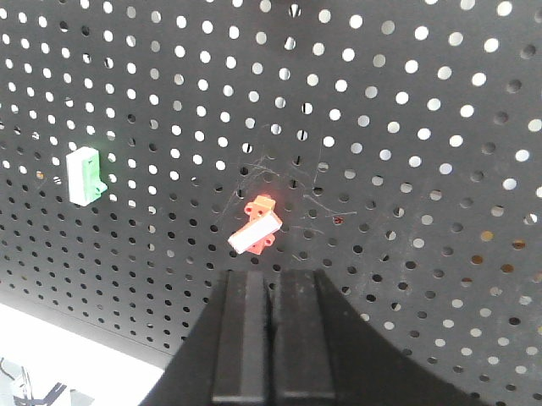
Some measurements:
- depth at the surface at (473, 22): 19 centimeters
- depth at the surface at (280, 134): 24 centimeters
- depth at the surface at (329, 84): 22 centimeters
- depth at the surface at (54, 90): 28 centimeters
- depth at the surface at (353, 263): 26 centimeters
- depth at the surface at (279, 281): 10 centimeters
